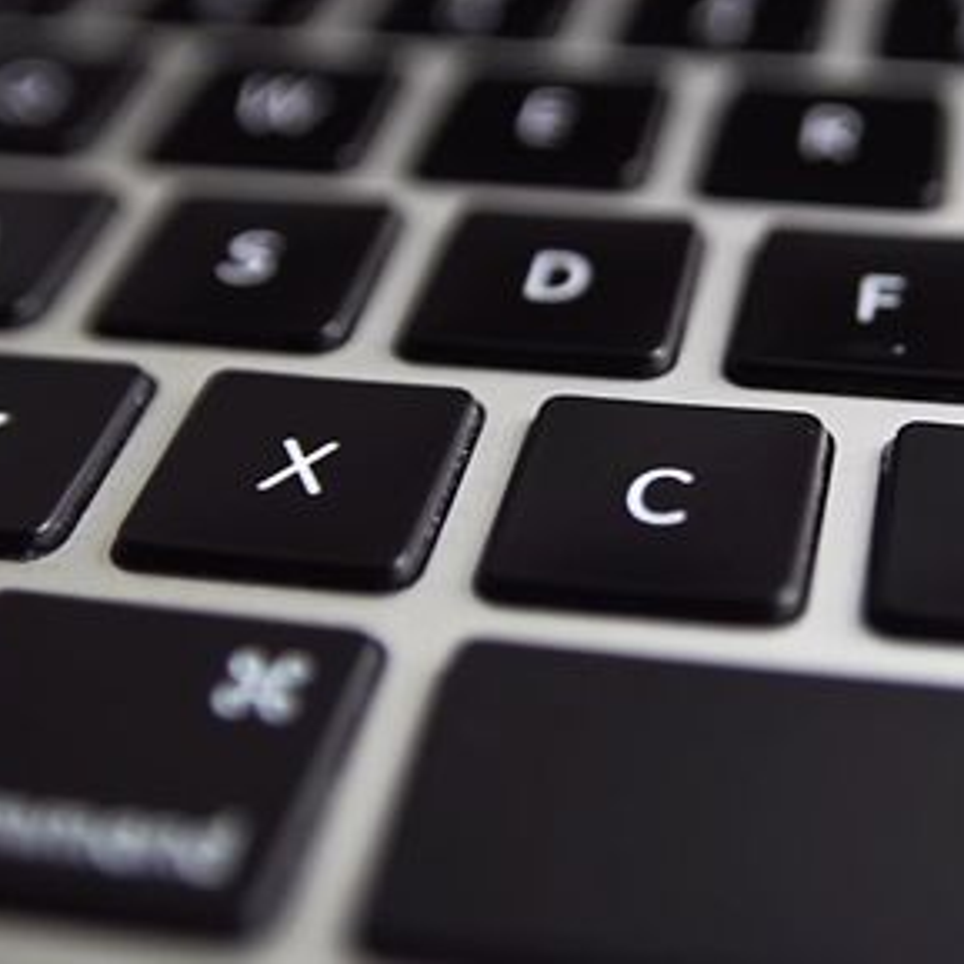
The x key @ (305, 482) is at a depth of 5.8 inches.
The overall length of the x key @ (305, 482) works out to 0.7 inches.
